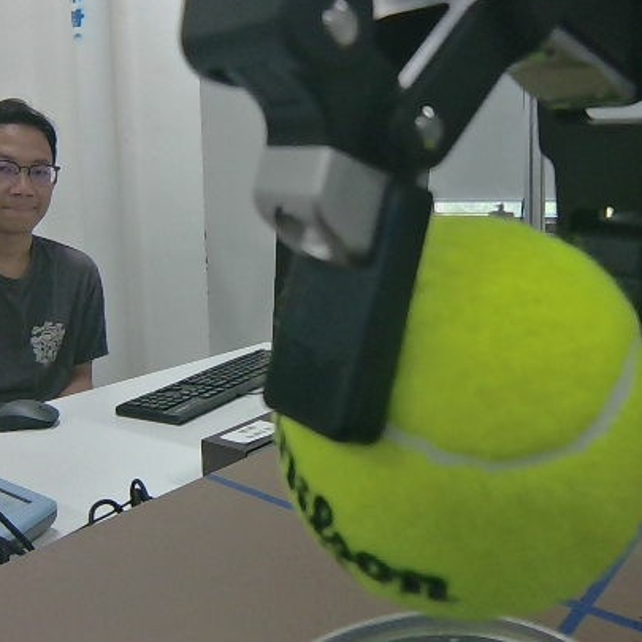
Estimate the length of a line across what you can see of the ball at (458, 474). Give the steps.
True size ≈ 9.9 cm
Edge pixels: (371, 588), (611, 277)
Size in the image = √((611 − 371)² + (588 − 277)²) = 393 px
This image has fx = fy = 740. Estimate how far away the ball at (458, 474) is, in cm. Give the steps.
Distance from the camera = focal length × true size ÷ size in the image = 740 × 9.9 ÷ 393 = 18.6 cm
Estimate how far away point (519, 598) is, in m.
0.184
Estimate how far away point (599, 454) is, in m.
0.175
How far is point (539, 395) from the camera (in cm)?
16.9
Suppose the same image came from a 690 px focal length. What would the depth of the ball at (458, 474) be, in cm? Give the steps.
Distance from the camera = focal length × true size ÷ size in the image = 690 × 9.9 ÷ 393 = 17.4 cm
